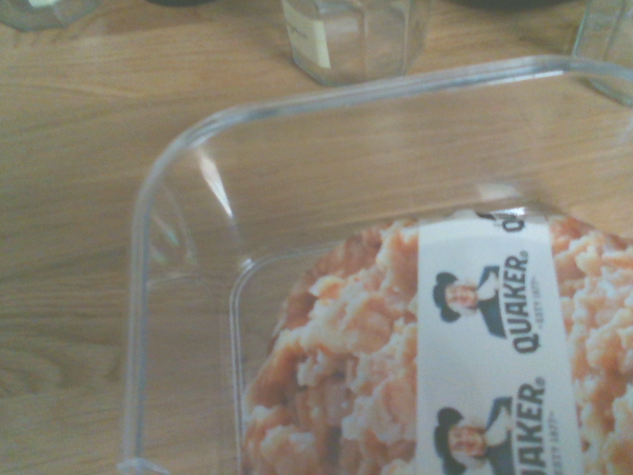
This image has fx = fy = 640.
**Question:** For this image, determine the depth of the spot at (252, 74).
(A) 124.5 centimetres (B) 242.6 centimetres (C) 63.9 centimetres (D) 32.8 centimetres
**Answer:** D

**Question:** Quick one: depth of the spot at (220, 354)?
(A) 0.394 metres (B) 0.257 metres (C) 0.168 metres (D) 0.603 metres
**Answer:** B

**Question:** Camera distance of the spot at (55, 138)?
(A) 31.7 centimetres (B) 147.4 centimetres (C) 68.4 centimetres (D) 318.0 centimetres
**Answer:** A

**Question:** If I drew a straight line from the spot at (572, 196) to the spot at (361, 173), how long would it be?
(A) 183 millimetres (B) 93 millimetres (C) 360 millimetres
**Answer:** B

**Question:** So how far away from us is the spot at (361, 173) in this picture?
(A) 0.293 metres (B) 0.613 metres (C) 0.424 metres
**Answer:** A

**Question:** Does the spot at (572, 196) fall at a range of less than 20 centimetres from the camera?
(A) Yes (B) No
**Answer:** B

